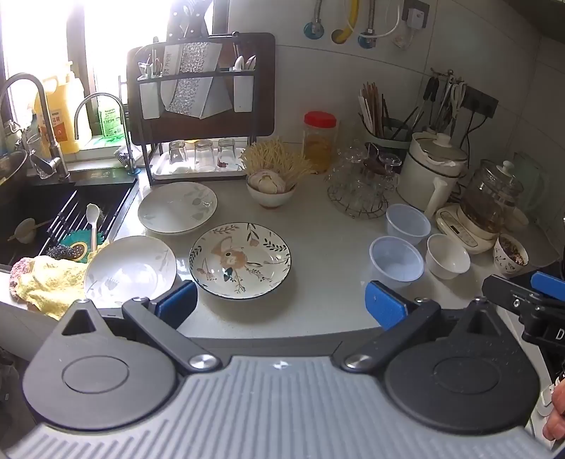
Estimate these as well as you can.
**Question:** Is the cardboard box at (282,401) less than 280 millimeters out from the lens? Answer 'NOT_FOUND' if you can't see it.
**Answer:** NOT_FOUND

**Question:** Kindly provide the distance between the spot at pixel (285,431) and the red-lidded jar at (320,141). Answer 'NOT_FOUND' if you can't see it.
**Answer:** 736 millimeters.

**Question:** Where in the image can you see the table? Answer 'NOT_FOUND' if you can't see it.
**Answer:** (325,246)

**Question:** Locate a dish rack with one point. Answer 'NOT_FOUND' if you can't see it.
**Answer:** (200,75)

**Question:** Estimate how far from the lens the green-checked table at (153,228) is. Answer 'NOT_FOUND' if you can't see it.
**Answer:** NOT_FOUND

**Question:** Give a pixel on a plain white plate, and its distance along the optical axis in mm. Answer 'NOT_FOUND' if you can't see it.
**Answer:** (131,270), 436 millimeters

